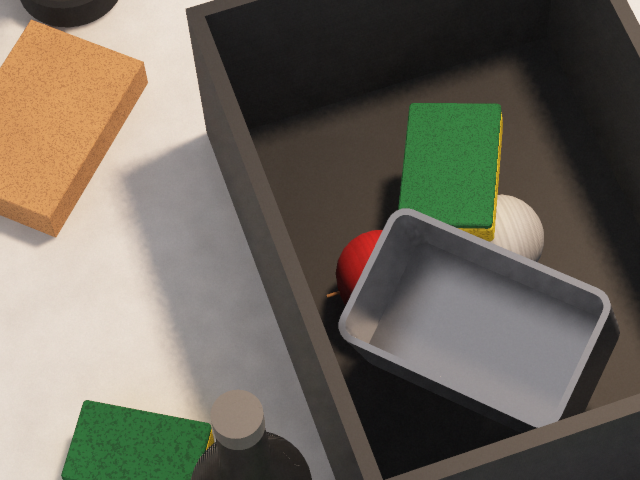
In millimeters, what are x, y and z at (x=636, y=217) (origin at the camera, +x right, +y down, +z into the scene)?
(244, -17, 1436)

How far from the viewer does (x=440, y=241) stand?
1316 millimetres

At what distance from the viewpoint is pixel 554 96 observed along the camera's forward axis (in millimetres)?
1495

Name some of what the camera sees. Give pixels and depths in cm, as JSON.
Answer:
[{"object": "bin", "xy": [479, 323], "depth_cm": 132.3}]

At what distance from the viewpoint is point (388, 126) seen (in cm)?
148.7

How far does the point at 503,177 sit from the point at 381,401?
0.213 m

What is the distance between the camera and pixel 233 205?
146.1 centimetres

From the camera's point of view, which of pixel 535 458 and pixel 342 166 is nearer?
pixel 535 458

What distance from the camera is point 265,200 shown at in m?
1.266

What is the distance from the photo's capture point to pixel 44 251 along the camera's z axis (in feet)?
4.750

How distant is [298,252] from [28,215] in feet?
0.691

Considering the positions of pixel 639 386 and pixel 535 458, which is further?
pixel 639 386

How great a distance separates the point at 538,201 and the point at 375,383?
0.655ft

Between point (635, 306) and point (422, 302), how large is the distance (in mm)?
177

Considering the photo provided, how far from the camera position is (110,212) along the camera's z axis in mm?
1462

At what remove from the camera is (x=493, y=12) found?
4.804 ft

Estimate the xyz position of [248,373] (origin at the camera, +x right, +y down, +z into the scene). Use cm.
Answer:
(-5.3, 10.0, 139.2)

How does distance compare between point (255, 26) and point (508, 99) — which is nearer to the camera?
point (255, 26)
